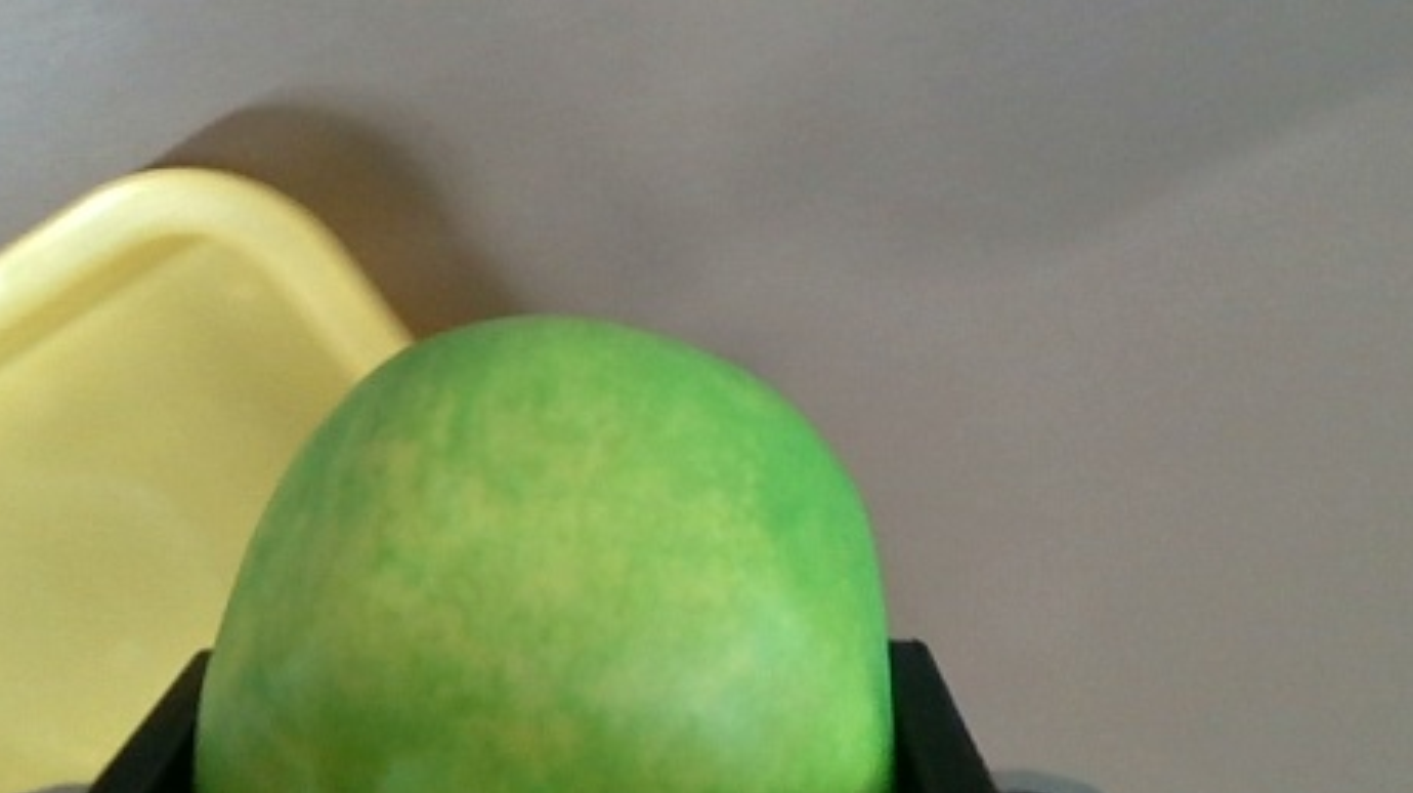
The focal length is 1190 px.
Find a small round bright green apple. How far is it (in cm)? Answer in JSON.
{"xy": [548, 696], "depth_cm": 10.5}
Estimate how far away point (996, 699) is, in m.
0.334
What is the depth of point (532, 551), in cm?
11.0
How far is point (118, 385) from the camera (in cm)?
28.8
